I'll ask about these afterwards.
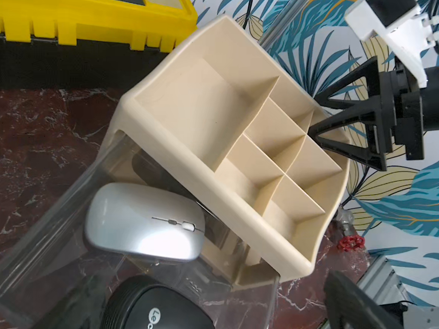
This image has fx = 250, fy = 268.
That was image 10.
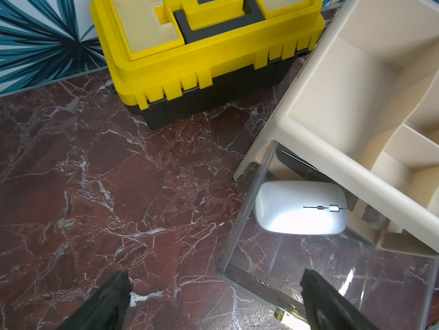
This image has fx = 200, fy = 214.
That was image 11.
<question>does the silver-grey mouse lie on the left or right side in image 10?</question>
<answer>left</answer>
